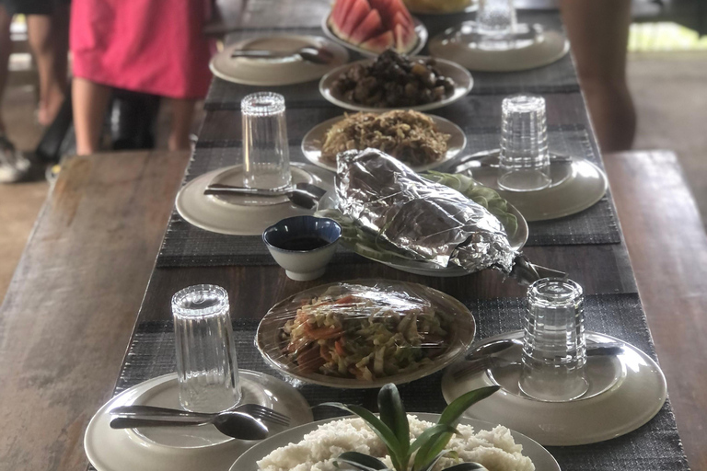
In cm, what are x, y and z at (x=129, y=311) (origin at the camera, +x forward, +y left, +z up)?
(144, 36, -12)

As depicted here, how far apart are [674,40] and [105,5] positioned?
3.04 metres

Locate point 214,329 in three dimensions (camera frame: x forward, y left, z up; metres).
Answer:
(0.85, 0.13, -0.09)

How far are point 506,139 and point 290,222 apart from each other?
39 cm

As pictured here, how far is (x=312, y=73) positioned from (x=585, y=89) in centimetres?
99

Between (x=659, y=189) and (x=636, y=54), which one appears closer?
(x=659, y=189)

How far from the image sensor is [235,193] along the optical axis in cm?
132

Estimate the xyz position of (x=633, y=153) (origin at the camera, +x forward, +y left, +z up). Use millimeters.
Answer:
(1959, -610, 179)

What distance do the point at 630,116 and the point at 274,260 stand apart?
1648 millimetres

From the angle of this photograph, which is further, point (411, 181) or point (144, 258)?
point (144, 258)

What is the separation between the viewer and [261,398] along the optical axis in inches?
34.3

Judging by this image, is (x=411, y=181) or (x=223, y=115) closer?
(x=411, y=181)

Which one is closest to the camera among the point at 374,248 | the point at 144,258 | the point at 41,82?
the point at 374,248

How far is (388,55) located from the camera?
5.45 ft

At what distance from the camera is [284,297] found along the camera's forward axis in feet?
3.58

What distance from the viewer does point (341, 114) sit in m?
1.64

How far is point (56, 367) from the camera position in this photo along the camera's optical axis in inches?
50.2

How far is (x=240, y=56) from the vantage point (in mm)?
1875

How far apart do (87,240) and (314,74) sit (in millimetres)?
551

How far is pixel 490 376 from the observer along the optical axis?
2.92ft

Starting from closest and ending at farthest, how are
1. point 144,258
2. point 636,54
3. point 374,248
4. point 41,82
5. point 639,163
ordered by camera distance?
point 374,248, point 144,258, point 639,163, point 41,82, point 636,54

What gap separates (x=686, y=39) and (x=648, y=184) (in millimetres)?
2964

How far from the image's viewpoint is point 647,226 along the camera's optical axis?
1.65m
